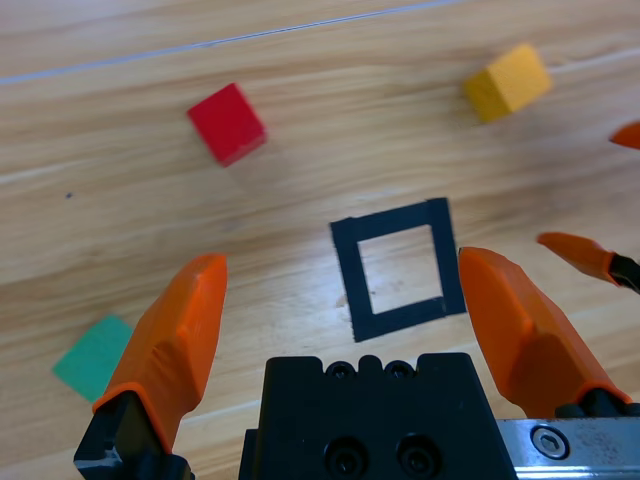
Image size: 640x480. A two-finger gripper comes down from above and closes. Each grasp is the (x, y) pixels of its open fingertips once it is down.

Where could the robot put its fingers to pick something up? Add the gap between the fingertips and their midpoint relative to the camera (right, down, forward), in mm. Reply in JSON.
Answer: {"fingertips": [[195, 152], [266, 109]], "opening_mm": 62, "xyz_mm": [-66, -84, 293]}

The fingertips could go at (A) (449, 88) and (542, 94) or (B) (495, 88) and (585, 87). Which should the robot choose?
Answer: A

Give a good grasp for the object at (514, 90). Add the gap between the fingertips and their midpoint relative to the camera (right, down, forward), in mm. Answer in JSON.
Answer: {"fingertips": [[473, 48], [530, 121]], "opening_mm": 76, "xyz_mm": [148, -127, 315]}

